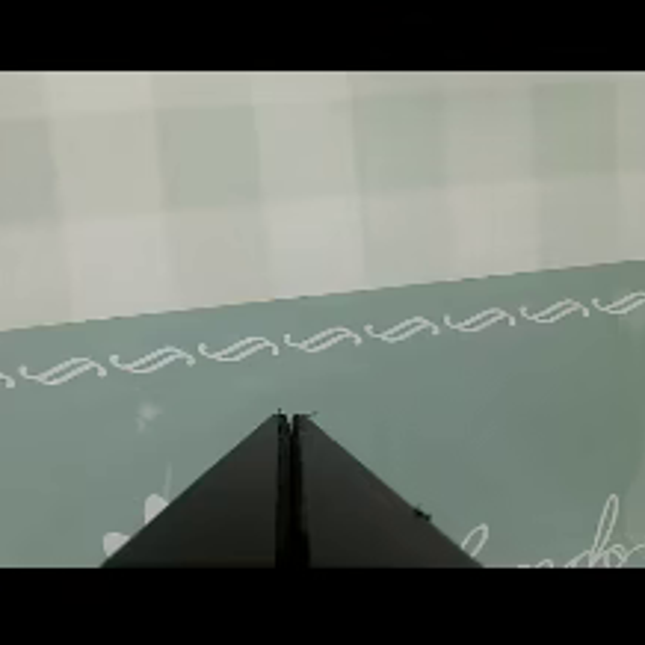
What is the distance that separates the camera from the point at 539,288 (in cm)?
30.9

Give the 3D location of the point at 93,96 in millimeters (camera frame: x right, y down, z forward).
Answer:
(-86, -85, 265)

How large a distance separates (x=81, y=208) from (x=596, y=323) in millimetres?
222

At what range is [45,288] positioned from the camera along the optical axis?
0.880ft

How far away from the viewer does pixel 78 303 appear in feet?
0.890

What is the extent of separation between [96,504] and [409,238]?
0.166 m

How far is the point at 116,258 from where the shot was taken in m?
0.273

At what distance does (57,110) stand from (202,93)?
54 millimetres

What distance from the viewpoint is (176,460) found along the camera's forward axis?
0.285 m

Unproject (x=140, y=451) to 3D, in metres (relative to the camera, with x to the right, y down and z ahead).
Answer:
(-0.073, 0.052, 0.282)

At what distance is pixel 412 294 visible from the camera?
298mm

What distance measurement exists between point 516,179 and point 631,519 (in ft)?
0.541

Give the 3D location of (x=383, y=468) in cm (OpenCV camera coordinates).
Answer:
(2.6, 6.3, 30.3)

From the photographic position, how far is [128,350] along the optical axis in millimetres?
277

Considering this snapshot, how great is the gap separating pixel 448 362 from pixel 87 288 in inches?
5.94

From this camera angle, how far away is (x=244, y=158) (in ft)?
0.914

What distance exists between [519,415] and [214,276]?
146 mm

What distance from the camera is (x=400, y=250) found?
295 mm
